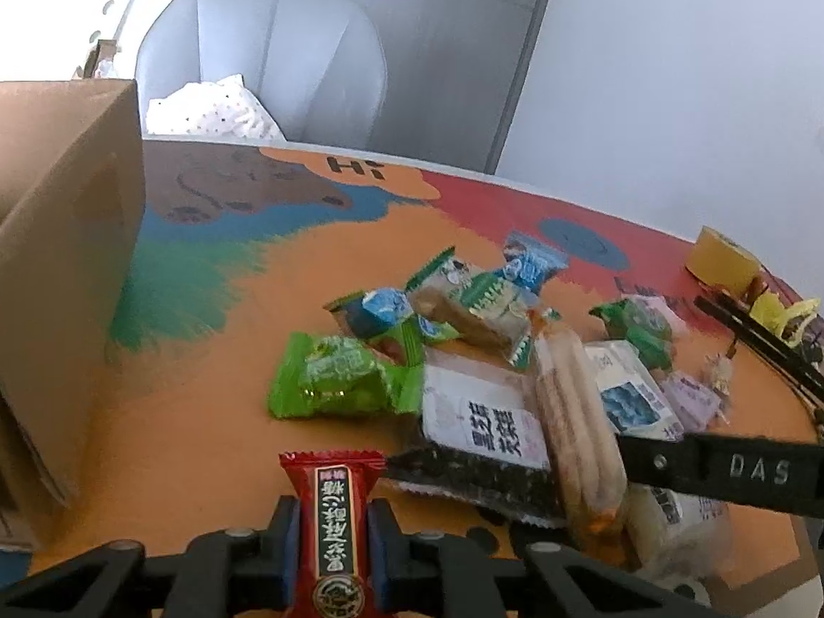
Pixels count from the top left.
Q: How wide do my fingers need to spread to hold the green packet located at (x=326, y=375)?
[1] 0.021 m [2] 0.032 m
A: 2
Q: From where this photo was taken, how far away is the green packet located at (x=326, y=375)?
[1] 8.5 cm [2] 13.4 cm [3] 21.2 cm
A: 3
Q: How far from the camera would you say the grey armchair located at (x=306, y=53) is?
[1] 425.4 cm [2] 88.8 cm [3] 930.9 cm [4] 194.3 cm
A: 2
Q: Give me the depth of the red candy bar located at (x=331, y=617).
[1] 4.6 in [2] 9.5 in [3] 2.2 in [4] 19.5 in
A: 1
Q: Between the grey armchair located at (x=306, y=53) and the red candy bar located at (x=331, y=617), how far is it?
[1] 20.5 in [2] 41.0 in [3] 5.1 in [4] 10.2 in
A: 2
